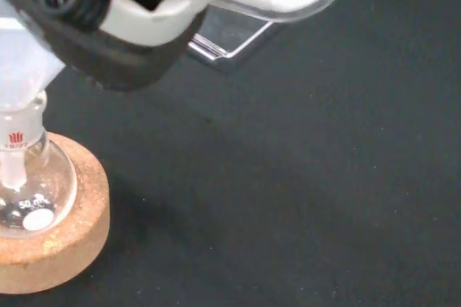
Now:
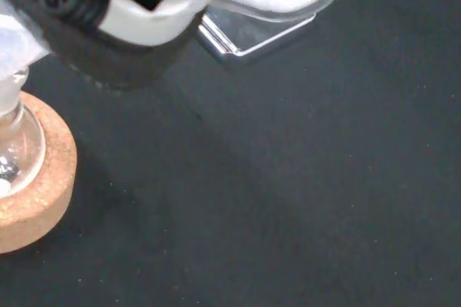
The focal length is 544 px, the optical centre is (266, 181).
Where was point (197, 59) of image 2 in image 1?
[191, 70]
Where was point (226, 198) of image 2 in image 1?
[253, 188]
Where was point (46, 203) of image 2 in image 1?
[90, 223]
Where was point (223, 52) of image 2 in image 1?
[213, 58]
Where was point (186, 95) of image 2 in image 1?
[190, 105]
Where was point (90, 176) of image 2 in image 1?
[122, 196]
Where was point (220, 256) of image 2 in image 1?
[263, 241]
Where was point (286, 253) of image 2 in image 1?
[324, 225]
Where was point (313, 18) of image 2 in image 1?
hidden
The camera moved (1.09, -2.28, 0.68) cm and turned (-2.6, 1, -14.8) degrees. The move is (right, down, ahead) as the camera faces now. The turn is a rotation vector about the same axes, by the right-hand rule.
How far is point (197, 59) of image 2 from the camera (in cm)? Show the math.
In image 1: (191, 70)
Lens distortion: small
Without the rotation = (191, 70) rotated by (2.6, -1, 14.8) degrees = (215, 27)
Disparity in y = 27 − 59 = -32 px
Pixels from centre = 27 − 181 = -154 px
Depth = (focal length × move down − pixels from centre × move ahead) / disparity = (544 × (-2.28) − (-154) × 0.68) / (-32) = (-1240.32 − (-104.72)) / (-32) = -1135.6 / (-32) = 35.5 cm
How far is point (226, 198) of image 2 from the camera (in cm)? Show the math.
In image 1: (253, 188)
Lens distortion: small
Without the rotation = (253, 188) rotated by (2.6, -1, 14.8) degrees = (245, 159)
Disparity in y = 159 − 198 = -39 px
Pixels from centre = 159 − 181 = -22 px
Depth = (focal length × move down − pixels from centre × move ahead) / disparity = (544 × (-2.28) − (-22) × 0.68) / (-39) = (-1240.32 − (-14.96)) / (-39) = -1225.36 / (-39) = 31.4 cm
